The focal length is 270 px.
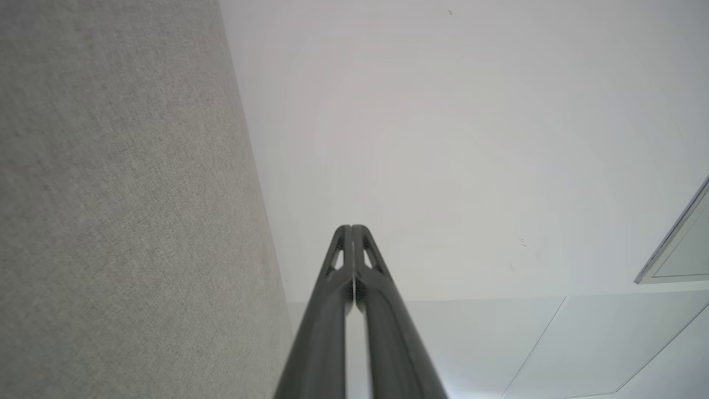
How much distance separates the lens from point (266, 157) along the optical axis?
24.43 inches

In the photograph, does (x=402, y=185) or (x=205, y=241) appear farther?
(x=402, y=185)

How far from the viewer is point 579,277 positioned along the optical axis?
728 mm

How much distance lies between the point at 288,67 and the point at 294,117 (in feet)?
0.317

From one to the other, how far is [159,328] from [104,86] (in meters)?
0.169

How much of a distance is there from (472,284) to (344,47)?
69.3cm

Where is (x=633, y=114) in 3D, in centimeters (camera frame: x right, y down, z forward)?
(54.1, -14.1, 49.6)

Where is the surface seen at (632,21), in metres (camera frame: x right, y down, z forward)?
(0.471, -0.279, 0.423)

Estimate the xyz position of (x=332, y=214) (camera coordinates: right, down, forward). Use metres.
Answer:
(-0.049, 0.065, 0.704)

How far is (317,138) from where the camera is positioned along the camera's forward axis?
59.5 cm

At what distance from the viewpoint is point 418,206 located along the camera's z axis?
2.211 feet

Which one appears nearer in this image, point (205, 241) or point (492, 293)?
point (205, 241)

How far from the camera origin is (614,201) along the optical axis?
23.54 inches

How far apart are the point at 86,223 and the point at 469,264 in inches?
30.46

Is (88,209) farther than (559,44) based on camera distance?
No

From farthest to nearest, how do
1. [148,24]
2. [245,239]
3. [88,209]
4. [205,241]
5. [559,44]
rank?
[559,44] > [245,239] > [205,241] > [148,24] > [88,209]

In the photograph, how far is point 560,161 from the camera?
56.3 centimetres

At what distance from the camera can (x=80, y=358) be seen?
0.140m

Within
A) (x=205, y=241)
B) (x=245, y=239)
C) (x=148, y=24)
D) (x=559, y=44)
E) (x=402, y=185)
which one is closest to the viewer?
(x=148, y=24)

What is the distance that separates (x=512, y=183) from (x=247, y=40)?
617mm

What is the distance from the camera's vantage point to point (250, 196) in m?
0.381

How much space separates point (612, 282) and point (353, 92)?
878mm

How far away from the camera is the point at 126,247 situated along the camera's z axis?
17.0cm
